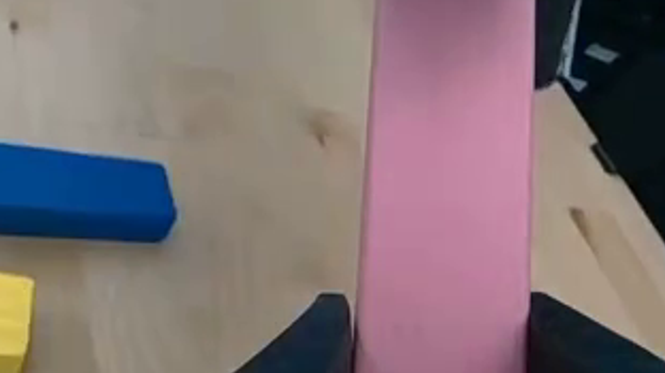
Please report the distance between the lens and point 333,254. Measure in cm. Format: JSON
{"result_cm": 27.3}
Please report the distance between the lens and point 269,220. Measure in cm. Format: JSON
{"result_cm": 26.6}
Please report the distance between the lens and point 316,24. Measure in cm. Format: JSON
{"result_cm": 38.4}
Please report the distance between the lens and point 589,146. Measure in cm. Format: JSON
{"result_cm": 47.5}
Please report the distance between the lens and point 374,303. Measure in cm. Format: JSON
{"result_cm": 9.6}
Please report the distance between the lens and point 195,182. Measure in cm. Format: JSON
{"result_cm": 26.0}
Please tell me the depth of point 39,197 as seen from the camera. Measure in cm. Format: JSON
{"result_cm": 20.4}
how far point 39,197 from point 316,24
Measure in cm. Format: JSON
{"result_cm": 21.6}
